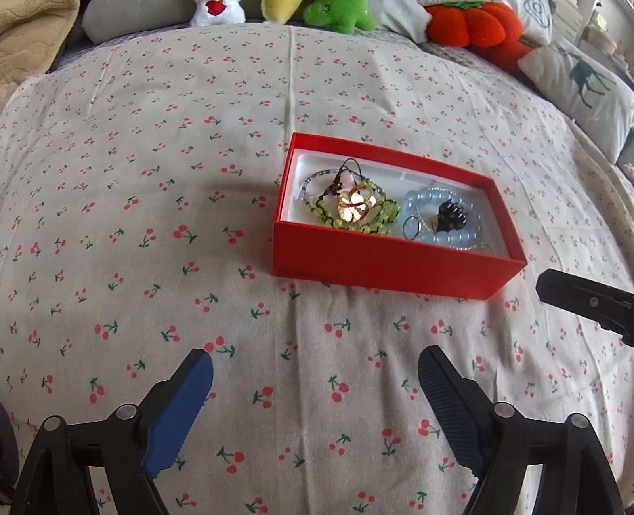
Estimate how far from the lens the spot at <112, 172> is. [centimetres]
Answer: 22.3
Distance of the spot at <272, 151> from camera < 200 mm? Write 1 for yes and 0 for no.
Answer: 0
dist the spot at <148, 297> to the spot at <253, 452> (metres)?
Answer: 0.120
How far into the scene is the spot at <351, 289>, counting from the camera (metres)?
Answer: 0.205
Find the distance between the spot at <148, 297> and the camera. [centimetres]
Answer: 17.1
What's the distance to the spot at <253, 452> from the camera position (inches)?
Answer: 5.3
